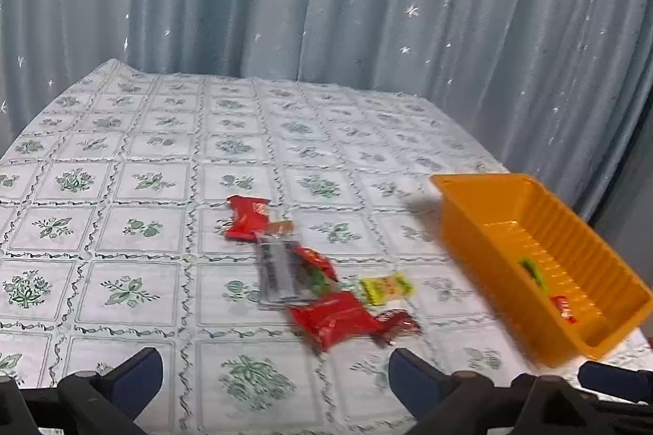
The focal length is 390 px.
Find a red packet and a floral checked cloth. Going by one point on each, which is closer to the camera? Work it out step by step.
Red packet: pixel (249, 210), depth ≈ 39.7 cm
Floral checked cloth: pixel (91, 251), depth ≈ 35.2 cm
Compare the depths: 35.2 < 39.7
Closer to the camera: floral checked cloth
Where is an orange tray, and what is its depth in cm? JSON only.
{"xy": [498, 220], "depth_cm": 48.3}
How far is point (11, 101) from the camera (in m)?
0.746
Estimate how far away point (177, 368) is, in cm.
27.6
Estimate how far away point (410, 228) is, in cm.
44.7
